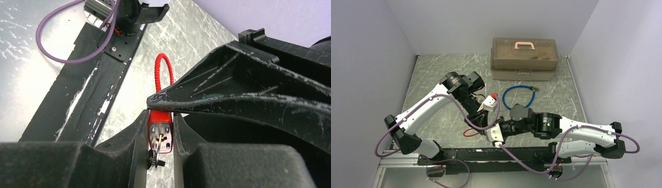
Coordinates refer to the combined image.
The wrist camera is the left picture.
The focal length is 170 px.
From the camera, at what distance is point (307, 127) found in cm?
7.2

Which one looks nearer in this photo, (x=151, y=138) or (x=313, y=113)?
(x=313, y=113)

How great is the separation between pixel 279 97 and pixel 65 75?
0.387 m

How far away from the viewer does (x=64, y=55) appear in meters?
0.360

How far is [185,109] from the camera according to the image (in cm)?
12.0

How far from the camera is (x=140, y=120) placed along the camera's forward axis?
0.116 meters

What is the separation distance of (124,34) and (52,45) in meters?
0.163

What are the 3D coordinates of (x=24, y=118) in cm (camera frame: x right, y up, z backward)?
(-26.5, -4.5, -30.7)

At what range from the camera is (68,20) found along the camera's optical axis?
1.238 feet

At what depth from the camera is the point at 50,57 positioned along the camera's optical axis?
318mm

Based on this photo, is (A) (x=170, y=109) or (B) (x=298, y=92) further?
(A) (x=170, y=109)

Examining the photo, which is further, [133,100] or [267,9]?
[267,9]

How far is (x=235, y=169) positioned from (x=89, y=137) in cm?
38.3

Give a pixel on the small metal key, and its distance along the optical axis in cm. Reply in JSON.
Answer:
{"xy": [159, 147], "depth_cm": 13.1}

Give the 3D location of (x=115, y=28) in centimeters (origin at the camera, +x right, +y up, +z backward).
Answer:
(-13.1, 16.1, -42.0)

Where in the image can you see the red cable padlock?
(160, 128)

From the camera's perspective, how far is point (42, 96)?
327 mm

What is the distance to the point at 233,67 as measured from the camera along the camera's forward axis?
12.3 centimetres

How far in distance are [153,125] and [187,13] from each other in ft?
1.819
